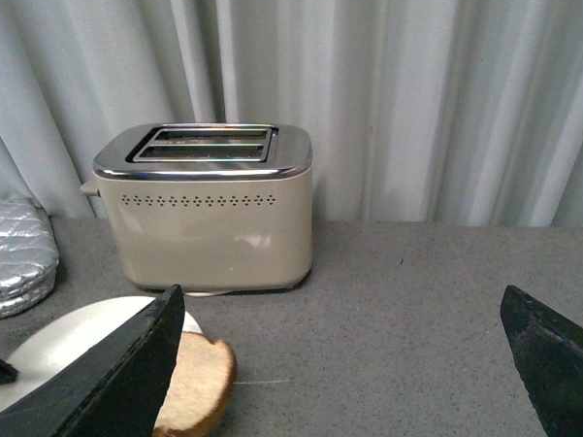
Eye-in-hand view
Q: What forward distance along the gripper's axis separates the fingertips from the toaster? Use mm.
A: about 293 millimetres
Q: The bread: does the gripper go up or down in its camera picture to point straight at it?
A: down
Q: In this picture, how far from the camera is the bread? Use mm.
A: about 312 millimetres
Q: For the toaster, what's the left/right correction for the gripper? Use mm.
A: left: 114 millimetres
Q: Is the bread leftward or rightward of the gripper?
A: left
